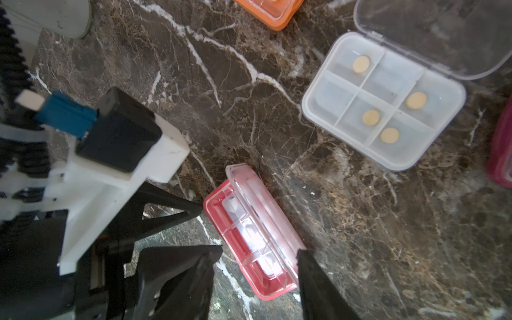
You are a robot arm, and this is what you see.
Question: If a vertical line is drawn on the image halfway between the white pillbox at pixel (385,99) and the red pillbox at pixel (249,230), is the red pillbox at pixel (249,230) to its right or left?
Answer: left

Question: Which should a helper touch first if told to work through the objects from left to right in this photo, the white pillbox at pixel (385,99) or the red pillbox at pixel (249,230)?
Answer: the red pillbox

